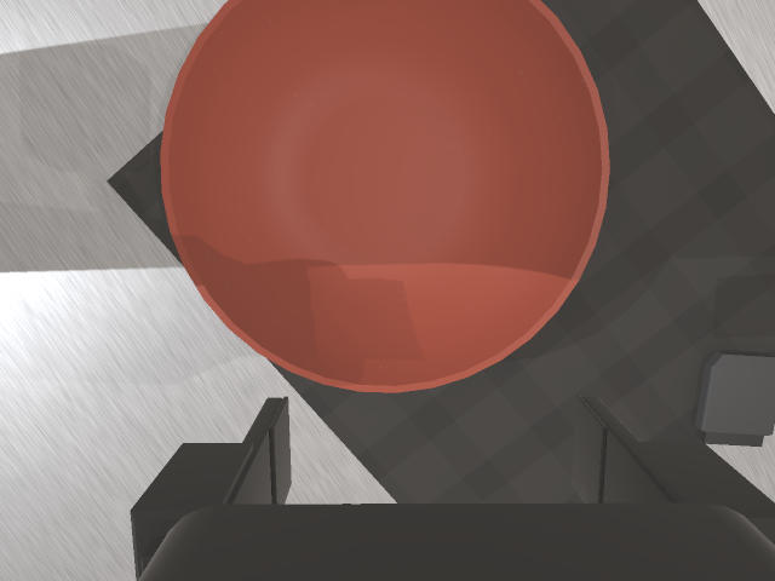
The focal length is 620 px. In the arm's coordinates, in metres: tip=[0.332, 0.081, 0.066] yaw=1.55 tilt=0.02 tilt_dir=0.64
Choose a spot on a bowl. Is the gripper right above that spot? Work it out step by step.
Bowl: pixel (384, 182)
Spot straight below the gripper: (411, 325)
Error right in the image ≈ -0.012 m
Error up in the image ≈ 0.062 m
Image right, in the arm's axes = (cos(yaw), sin(yaw)) = (cos(1.55), sin(1.55)) = (0.021, 1.000)
Image up, in the arm's axes = (-sin(yaw), cos(yaw)) = (-1.000, 0.021)
Move = error right × image right + error up × image up = -0.012 × (0.021, 1.000) + 0.062 × (-1.000, 0.021) = (-0.062, -0.011) m
Goal = tip + move = (0.332, 0.081) + (-0.062, -0.011) = (0.270, 0.070) m
Length of the move = √((-0.062)² + (-0.011)²) = 0.063 m
Lined up (within 0.02 m)? 0.063 ≥ 0.02, so no
